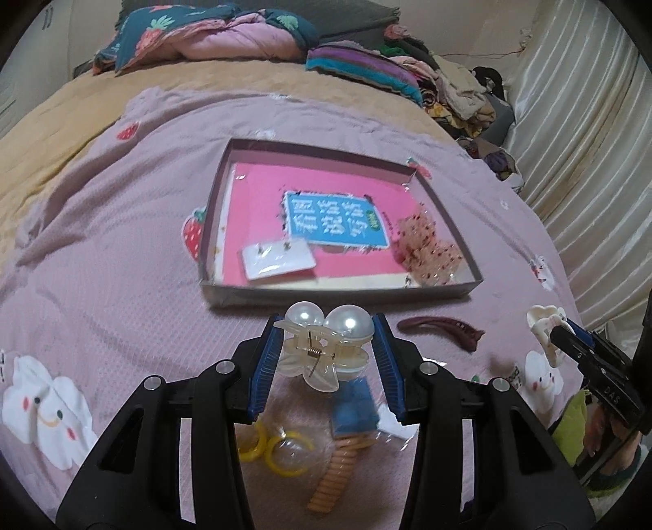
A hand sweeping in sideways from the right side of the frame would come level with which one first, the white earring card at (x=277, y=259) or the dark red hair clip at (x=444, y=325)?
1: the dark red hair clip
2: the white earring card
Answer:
1
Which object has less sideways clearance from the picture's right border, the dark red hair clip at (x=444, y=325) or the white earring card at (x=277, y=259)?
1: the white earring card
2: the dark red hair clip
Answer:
2
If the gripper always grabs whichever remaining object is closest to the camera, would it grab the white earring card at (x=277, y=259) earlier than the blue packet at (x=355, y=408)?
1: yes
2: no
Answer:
2
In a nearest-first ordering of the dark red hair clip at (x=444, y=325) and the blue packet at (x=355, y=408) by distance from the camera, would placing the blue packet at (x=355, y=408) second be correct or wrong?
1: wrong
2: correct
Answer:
1
